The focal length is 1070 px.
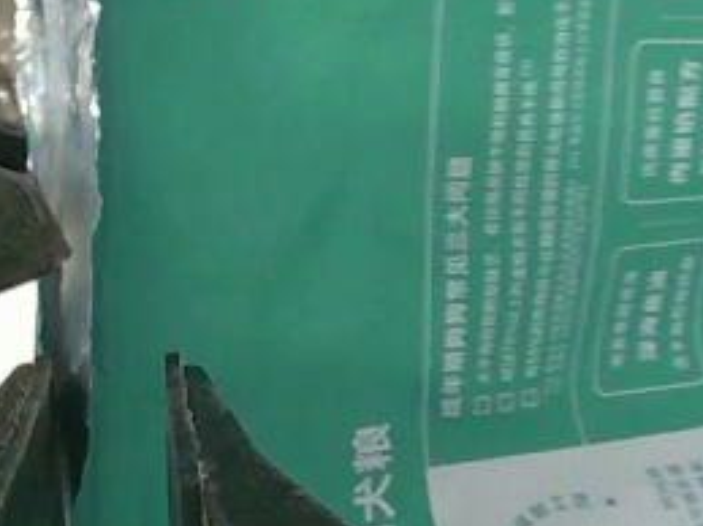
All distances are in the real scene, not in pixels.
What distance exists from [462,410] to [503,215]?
0.04 metres

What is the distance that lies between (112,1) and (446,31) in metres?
0.06

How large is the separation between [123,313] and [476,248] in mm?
66

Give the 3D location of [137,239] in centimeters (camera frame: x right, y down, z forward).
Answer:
(-3.2, -0.3, 15.4)

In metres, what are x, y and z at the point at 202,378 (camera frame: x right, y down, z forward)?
(-0.020, 0.015, 0.138)

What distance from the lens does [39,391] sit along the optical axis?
0.13m

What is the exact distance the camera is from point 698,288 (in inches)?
8.69

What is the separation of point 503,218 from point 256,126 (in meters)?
0.05

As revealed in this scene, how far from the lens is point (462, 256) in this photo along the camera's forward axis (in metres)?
0.19

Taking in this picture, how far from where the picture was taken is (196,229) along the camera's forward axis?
161mm

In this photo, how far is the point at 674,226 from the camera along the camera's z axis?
21.2 centimetres

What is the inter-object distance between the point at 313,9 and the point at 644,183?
0.244 ft

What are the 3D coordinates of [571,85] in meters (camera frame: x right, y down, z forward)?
(0.036, -0.030, 0.189)

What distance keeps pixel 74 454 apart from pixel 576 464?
103mm

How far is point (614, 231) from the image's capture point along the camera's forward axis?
20.4cm

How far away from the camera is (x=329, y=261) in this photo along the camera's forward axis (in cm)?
17.5

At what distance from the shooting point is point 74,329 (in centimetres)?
13.9

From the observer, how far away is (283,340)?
0.17m
